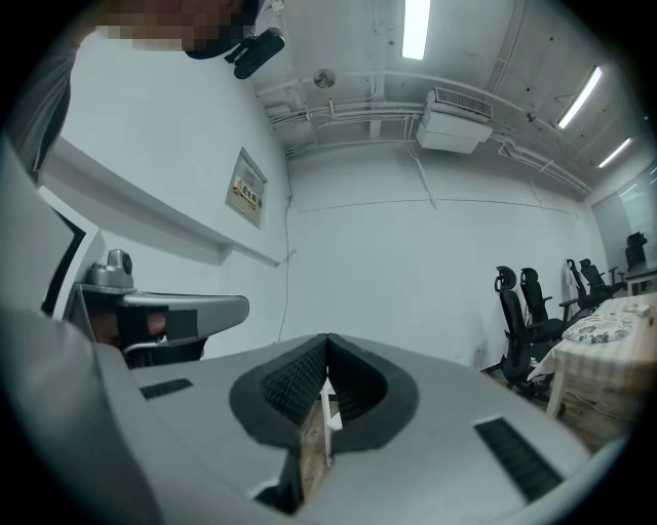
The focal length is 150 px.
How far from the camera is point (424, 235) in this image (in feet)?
4.696

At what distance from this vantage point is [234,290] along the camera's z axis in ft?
2.969

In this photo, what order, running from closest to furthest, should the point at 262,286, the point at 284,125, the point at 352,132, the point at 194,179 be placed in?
the point at 194,179 < the point at 262,286 < the point at 284,125 < the point at 352,132

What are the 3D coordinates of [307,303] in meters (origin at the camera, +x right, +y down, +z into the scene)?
(-0.203, 0.410, 1.487)

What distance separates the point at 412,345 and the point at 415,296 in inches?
17.94

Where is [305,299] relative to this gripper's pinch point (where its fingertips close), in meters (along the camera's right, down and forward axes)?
(-0.218, 0.329, 1.391)

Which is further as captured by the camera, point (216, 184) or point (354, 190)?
point (354, 190)

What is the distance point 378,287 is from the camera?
1407 mm

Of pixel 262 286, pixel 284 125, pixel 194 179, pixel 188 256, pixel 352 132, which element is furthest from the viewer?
pixel 352 132

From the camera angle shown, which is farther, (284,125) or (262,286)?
(284,125)

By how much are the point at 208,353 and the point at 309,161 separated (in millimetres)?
2264

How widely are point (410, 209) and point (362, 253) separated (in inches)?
28.51

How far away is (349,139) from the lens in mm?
1713

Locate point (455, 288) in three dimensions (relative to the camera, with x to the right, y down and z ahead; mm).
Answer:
(1251, 270, 1269)

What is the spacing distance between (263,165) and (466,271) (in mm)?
2224

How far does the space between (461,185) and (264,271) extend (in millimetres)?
2445

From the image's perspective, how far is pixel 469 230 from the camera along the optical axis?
134.8cm

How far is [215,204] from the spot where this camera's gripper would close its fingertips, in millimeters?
943

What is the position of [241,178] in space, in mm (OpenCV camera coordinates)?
(-638, -610, 984)

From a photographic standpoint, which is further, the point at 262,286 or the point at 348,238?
the point at 348,238

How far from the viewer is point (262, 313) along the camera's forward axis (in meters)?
1.176

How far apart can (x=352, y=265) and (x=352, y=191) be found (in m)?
0.854

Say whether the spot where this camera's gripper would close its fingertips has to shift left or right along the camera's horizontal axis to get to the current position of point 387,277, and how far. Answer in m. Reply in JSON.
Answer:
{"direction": "right", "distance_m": 0.569}

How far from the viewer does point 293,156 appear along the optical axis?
186.7cm

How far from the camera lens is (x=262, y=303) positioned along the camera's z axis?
119.4cm

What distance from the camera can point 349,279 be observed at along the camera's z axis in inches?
57.85

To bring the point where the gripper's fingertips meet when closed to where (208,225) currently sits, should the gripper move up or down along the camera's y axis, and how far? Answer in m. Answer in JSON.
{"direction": "up", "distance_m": 0.242}
